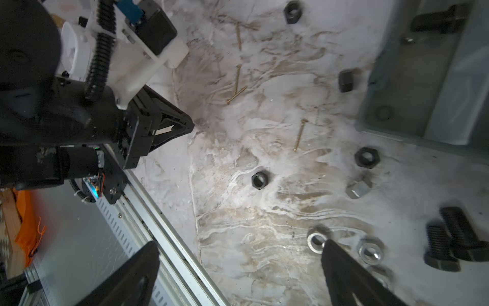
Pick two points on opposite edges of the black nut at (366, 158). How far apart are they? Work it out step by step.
True size: about 2.1 cm
Edge pixels: (365, 167), (369, 148)
Size in the image = sqrt((369 - 365)^2 + (167 - 148)^2) = 19 px
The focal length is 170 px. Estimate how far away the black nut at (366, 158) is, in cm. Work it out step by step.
Distance from the camera = focal length * true size / size in the image = 170 * 2.1 / 19 = 18.8 cm
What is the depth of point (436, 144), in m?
0.16
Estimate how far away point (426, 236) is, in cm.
17.4
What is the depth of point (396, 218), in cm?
18.4
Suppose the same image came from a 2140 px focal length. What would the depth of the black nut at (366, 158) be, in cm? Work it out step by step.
Distance from the camera = focal length * true size / size in the image = 2140 * 2.1 / 19 = 236.5 cm
